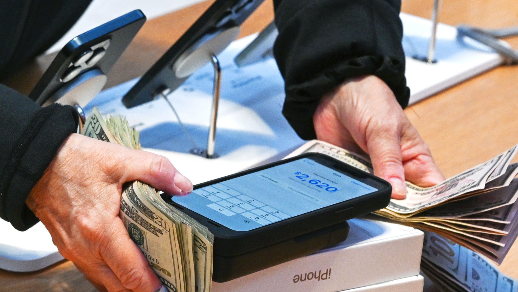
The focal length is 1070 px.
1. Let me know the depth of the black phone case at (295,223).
666 millimeters
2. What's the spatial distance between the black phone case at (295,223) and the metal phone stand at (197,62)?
310 millimeters
